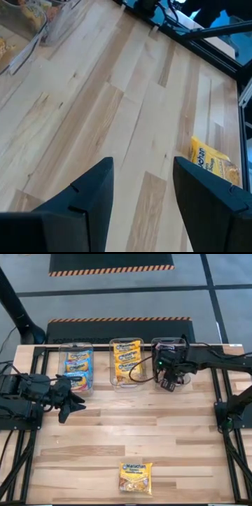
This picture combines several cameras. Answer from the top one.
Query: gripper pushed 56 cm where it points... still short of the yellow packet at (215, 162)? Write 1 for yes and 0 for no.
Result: 0
